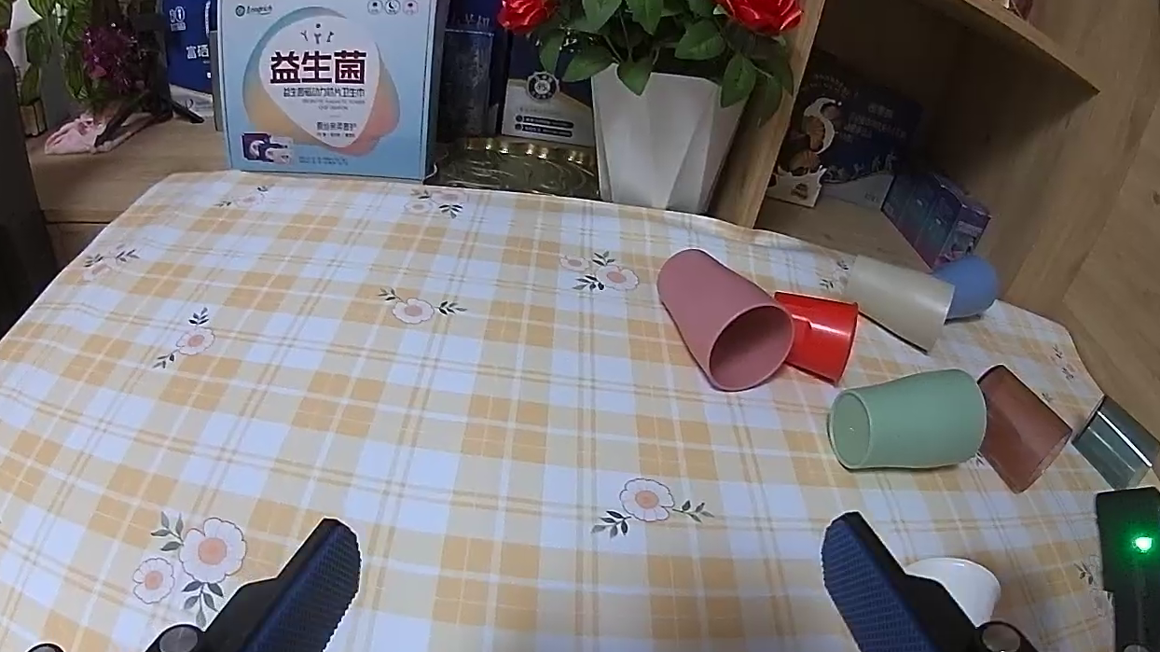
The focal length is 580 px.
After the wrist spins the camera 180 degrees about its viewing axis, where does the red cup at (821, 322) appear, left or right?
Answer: left
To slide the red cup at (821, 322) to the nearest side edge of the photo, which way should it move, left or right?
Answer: right
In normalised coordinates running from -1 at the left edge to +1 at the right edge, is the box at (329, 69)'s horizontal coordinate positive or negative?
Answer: negative
